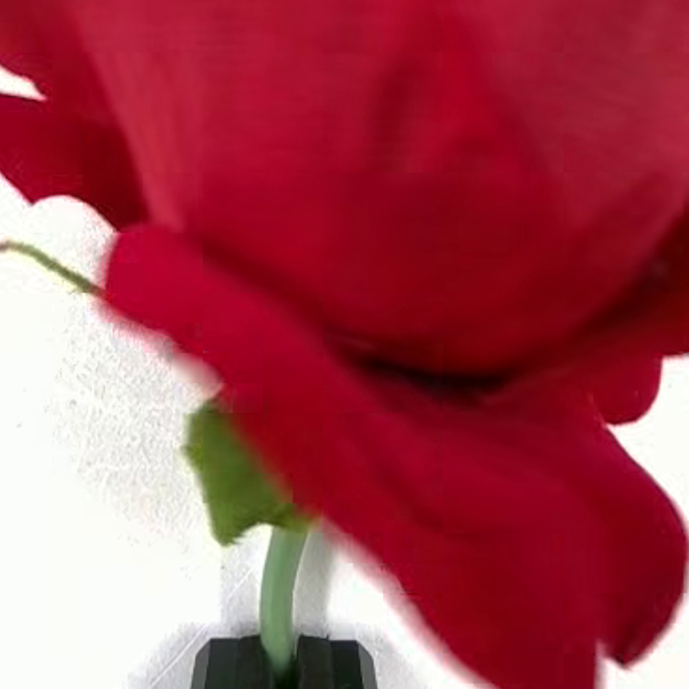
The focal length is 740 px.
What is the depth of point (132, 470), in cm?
10.2
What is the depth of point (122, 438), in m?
0.102
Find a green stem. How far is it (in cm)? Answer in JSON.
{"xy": [278, 582], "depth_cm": 10.0}
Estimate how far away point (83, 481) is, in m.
0.102
